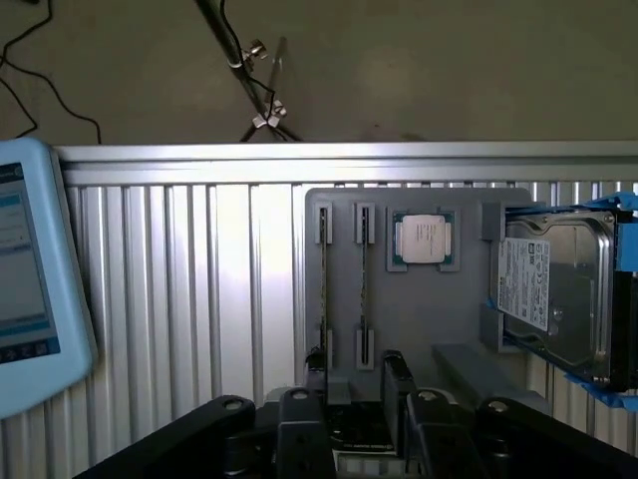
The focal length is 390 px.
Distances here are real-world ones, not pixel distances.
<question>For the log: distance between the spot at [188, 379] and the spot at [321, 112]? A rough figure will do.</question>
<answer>100 centimeters</answer>
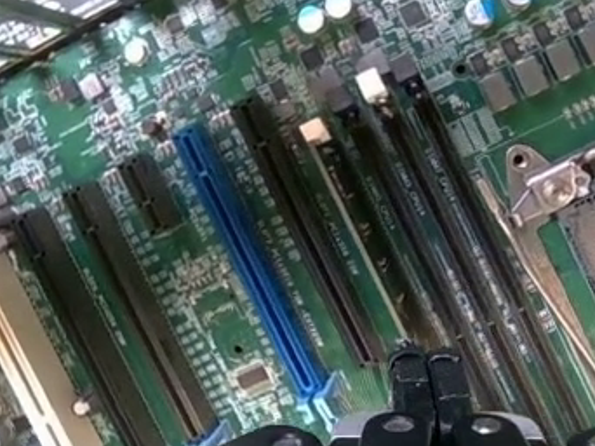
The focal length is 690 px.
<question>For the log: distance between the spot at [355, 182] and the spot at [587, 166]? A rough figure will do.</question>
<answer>7 centimeters</answer>
